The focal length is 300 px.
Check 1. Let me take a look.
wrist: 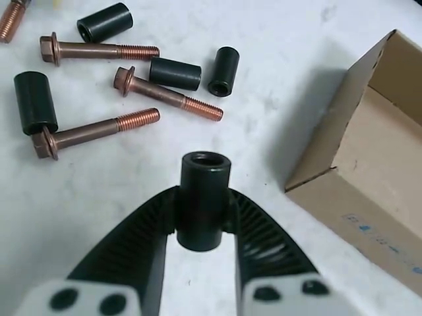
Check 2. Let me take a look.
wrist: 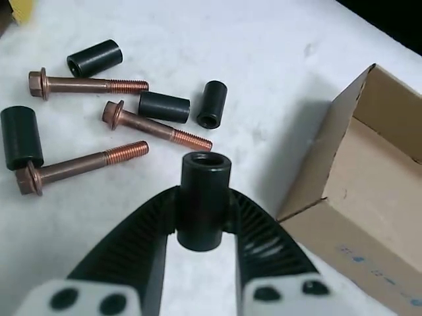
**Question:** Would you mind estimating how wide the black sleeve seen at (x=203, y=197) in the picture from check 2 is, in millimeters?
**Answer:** Around 24 millimeters.

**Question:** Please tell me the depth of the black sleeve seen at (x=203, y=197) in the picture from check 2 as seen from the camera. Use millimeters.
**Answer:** Around 115 millimeters.

